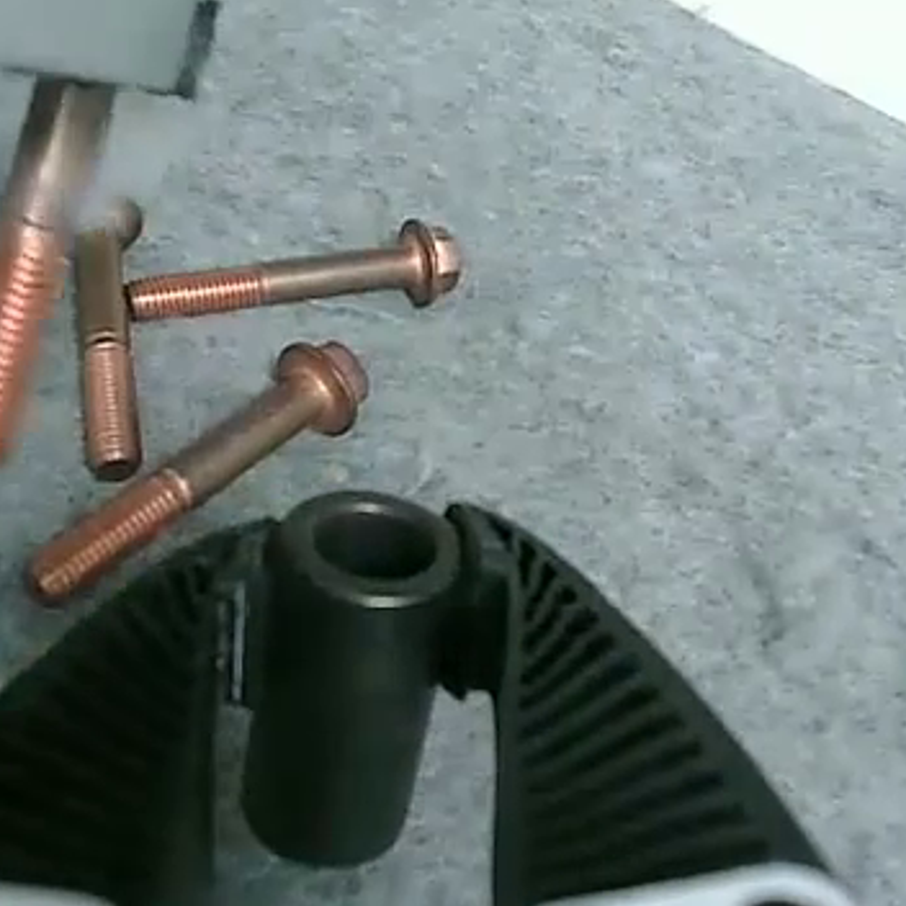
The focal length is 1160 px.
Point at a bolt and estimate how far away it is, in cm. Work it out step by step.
Location: (323, 384)
Edge pixels: (32, 560), (358, 364)
Apparent size = √((358 − 32)² + (560 − 364)²) = 380 px
Real size ≈ 7.1 cm
Depth = focal length × real size / apparent size = 1160 × 7.1 / 380 = 21.7 cm
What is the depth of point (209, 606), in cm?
10.4
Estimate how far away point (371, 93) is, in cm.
33.9
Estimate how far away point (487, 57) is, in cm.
37.4
